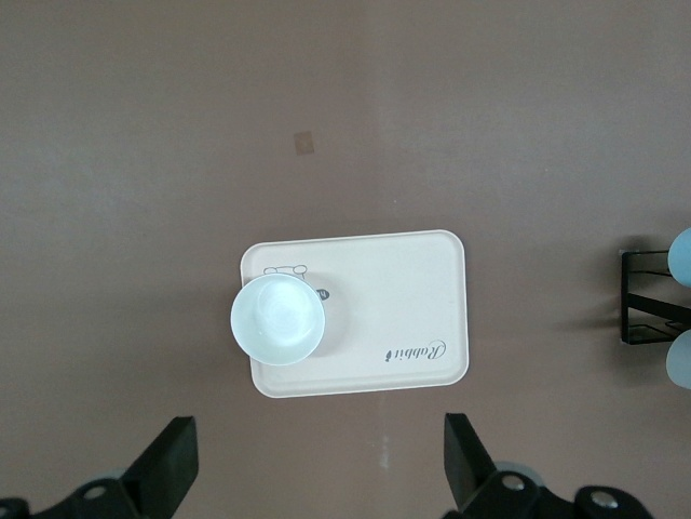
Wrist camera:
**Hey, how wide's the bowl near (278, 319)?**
about 11.9 cm

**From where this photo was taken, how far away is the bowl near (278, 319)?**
about 57.0 cm

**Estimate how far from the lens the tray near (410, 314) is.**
about 58.6 cm

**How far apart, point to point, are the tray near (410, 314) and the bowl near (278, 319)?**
about 18.4 cm

